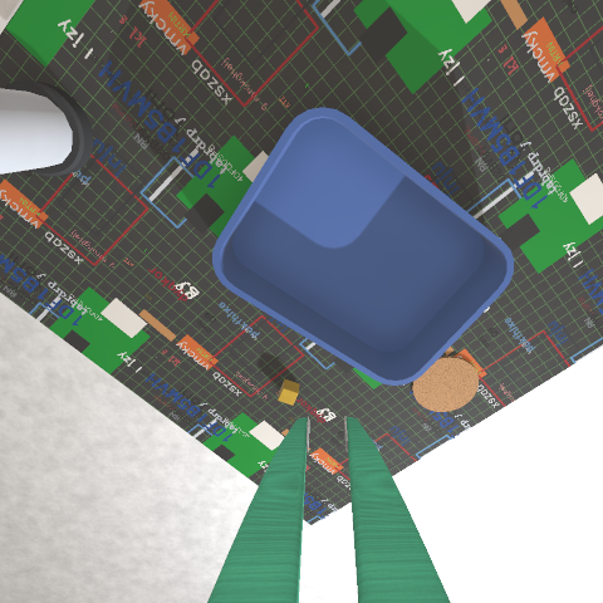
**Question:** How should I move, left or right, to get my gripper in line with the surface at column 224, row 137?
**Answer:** Left

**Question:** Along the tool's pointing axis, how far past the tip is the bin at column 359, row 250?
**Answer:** 31.8 centimeters

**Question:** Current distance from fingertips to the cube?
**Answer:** 36.9 centimeters

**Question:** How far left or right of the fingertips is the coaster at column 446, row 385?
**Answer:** Right by 16.9 centimeters

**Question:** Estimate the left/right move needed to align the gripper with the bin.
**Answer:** Right by 4.1 centimeters

